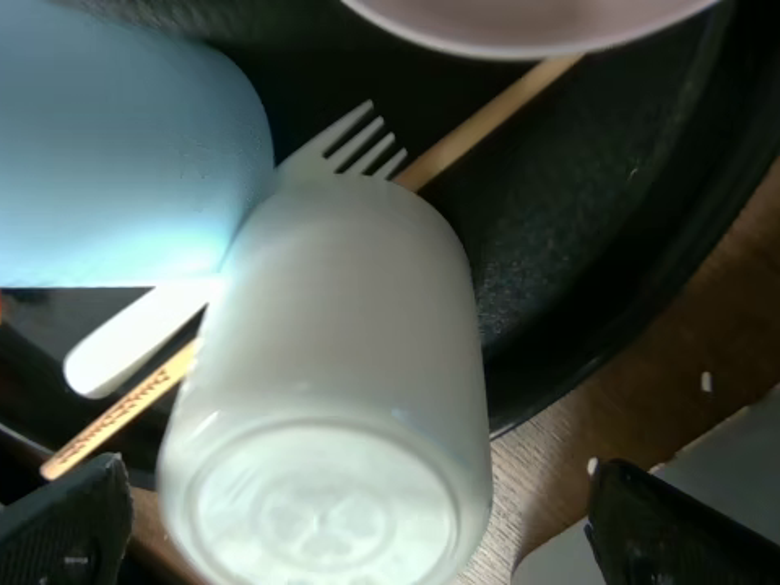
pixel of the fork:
(171, 325)
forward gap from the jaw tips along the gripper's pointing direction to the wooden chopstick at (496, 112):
3.1 inches
